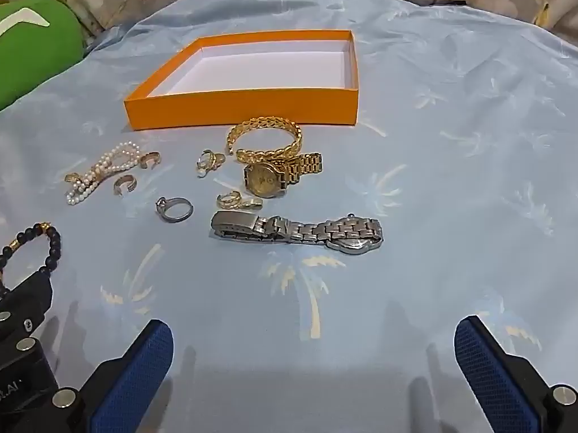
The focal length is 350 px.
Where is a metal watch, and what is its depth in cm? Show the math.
Pixel: (355, 235)
Edges: (213, 230), (381, 234)
Apparent size = √((381 − 213)² + (234 − 230)²) = 168 px
Actual size ≈ 9.2 cm
Distance from the camera = focal length × actual size ÷ apparent size = 350 × 9.2 ÷ 168 = 19.2 cm
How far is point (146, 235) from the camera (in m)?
0.190
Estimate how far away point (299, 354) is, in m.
0.140
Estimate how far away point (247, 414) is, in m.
0.121
